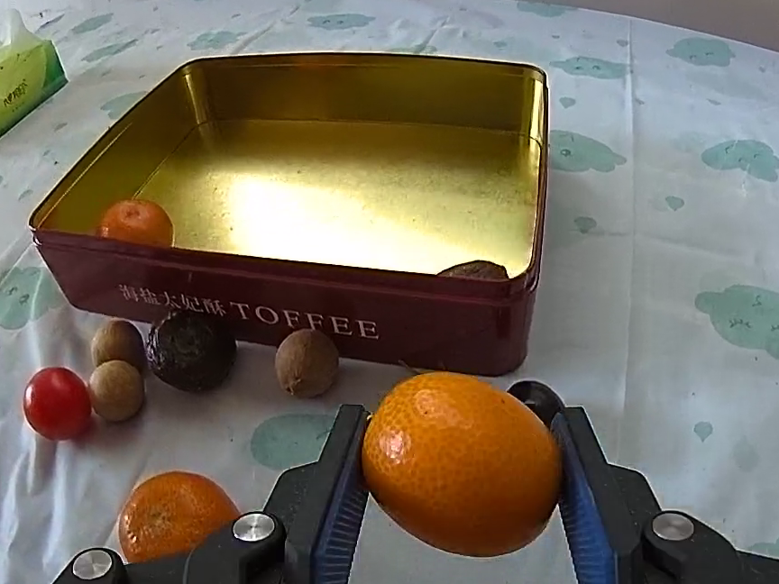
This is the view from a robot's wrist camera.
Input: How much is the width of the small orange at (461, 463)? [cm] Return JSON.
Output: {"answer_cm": 3.8}
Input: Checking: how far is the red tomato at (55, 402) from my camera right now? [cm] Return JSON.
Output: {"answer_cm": 17.1}
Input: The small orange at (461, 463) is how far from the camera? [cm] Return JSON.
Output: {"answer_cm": 9.3}
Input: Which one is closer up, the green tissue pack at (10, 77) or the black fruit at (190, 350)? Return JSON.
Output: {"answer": "black fruit"}
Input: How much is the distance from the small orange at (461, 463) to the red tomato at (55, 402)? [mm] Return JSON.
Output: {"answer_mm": 177}
